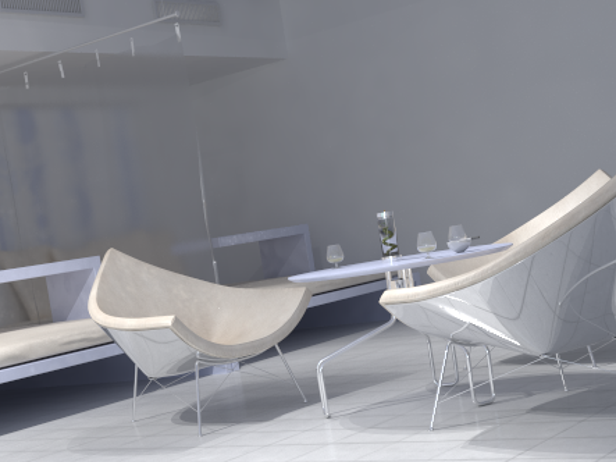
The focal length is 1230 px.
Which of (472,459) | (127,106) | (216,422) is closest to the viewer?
(472,459)

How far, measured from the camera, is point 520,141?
8499 millimetres

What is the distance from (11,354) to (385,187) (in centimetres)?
421

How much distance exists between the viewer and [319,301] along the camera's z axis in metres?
7.52

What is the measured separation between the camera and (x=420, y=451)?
12.0ft

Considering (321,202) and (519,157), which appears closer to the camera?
(519,157)

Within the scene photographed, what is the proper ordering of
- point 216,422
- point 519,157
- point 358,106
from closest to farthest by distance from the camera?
point 216,422, point 519,157, point 358,106

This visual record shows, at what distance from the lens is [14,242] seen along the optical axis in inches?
299

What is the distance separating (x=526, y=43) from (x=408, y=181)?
1.25 metres

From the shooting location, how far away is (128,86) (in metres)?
6.96

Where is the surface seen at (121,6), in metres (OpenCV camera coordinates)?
(-1.20, -1.44, 7.95)

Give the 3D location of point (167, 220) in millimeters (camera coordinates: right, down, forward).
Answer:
(-788, -60, 6904)

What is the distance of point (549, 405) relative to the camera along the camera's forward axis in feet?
13.7

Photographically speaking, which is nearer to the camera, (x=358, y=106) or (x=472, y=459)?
(x=472, y=459)

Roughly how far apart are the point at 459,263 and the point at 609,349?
72cm

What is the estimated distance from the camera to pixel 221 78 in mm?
9802

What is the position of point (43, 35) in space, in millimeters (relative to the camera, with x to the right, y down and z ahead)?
(-1573, -1166, 7321)

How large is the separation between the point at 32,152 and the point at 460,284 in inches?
171

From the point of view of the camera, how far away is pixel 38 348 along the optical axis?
5.58 m

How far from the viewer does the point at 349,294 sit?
7.82m

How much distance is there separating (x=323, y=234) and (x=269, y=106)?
1.08 m

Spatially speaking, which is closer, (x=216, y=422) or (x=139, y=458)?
(x=139, y=458)

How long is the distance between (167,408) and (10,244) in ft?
8.22
